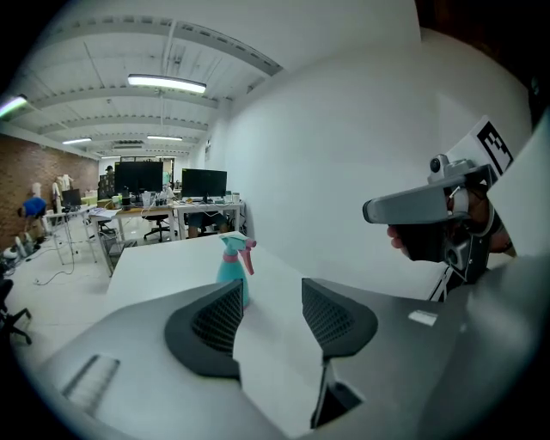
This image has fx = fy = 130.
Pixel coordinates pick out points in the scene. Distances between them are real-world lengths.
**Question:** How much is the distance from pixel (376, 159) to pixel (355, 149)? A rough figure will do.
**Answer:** 18 centimetres

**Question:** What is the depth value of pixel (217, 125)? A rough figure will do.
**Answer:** 222 centimetres

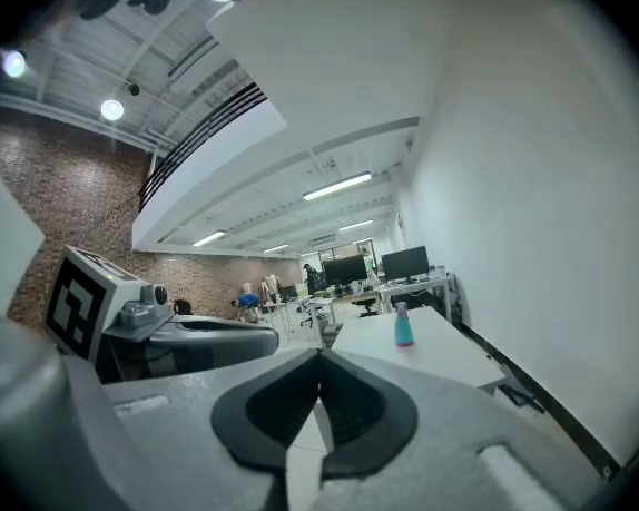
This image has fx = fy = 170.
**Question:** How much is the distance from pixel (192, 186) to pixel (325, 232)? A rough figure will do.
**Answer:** 344 centimetres

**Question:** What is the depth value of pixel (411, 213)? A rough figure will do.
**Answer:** 287 centimetres

